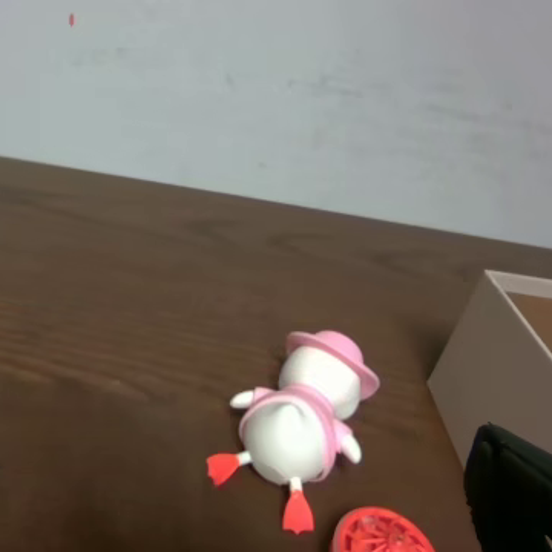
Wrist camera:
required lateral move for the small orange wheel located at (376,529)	Right
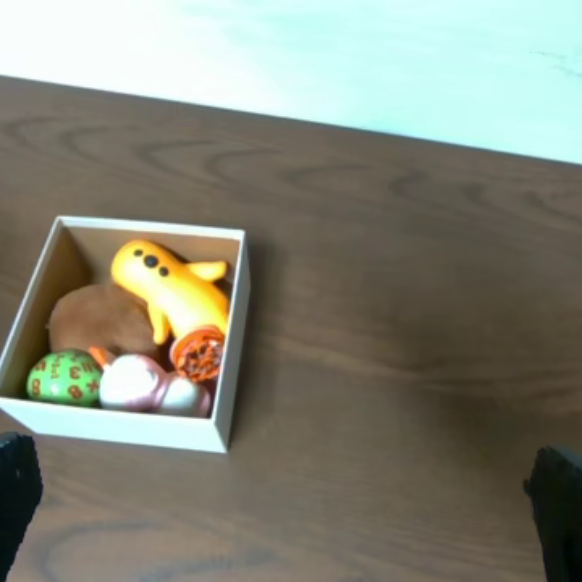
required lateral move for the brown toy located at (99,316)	Left
